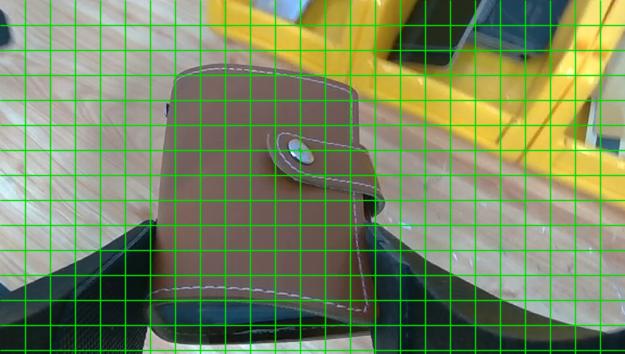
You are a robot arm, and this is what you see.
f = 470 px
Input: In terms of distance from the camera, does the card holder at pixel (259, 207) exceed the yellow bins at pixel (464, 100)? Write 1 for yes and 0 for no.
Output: 0
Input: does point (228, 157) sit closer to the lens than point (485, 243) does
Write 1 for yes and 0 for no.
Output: 1
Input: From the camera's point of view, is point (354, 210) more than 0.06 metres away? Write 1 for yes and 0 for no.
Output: 1
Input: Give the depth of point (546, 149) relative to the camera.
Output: I'd say 0.283 metres.
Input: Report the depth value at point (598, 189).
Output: Its depth is about 0.284 metres.
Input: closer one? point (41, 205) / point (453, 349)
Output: Point (453, 349), by the look of it.
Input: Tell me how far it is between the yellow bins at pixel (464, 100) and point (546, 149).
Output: That's roughly 0.055 metres.
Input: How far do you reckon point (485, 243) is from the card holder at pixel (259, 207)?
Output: Roughly 0.236 metres.
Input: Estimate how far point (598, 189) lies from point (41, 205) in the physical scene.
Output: ~0.408 metres
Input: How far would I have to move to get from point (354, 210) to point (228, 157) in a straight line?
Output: Roughly 0.039 metres in a straight line.
